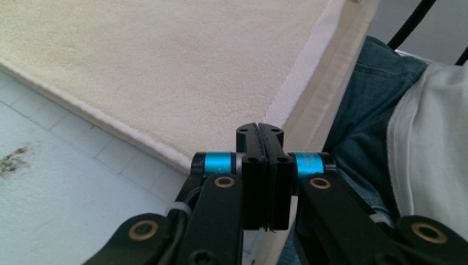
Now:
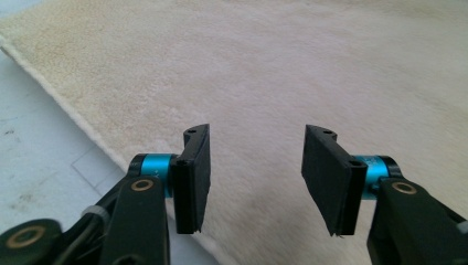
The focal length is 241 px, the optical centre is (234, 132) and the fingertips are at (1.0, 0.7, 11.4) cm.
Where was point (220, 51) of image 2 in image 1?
[111, 9]
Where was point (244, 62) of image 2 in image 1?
[129, 14]
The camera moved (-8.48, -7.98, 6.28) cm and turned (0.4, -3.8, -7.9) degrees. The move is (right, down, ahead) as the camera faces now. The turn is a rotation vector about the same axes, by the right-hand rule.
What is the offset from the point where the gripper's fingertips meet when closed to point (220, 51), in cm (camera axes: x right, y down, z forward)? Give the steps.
Same point in image 1: (111, 9)
Lens distortion: small
With the camera's turn undone = (111, 9) rotated by (-0.4, 3.8, 7.9) degrees = (148, 0)
Shift in x = 148 − 220 = -72 px
Pixels from centre = 148 − 234 = -86 px
Depth = (focal length × move right − pixels from centre × move ahead) / shift = (241 × (-8.48) − (-86) × 6.28) / (-72) = (-2043.68 − (-540.08)) / (-72) = -1503.6 / (-72) = 20.9 cm
Right of the camera = (x − centre x) × depth / focal length = (220 − 234) × 20.9 / 241 = -1.2 cm
Down from the camera = (y − centre y) × depth / focal length = (51 − 132) × 20.9 / 241 = -7.0 cm
From the fingertips = (right, down, depth) − fingertips = (-1.2, -7.0, 20.9) − (1.0, 0.7, 11.4) = (-2.2, -7.7, 9.5) cm
Between the fingers? no
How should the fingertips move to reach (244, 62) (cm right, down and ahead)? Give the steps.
Same point in image 1: (129, 14)
Lens distortion: small
With the camera's turn undone = (129, 14) rotated by (-0.4, 3.8, 7.9) degrees = (164, 7)
Shift in x = 164 − 244 = -80 px
Pixels from centre = 164 − 234 = -70 px
Depth = (focal length × move right − pixels from centre × move ahead) / shift = (241 × (-8.48) − (-70) × 6.28) / (-80) = (-2043.68 − (-439.6)) / (-80) = -1604.08 / (-80) = 20.1 cm
Right of the camera = (x − centre x) × depth / focal length = (244 − 234) × 20.1 / 241 = 0.8 cm
Down from the camera = (y − centre y) × depth / focal length = (62 − 132) × 20.1 / 241 = -5.8 cm
From the fingertips = (right, down, depth) − fingertips = (0.8, -5.8, 20.1) − (1.0, 0.7, 11.4) = (-0.2, -6.5, 8.7) cm
Between the fingers? no
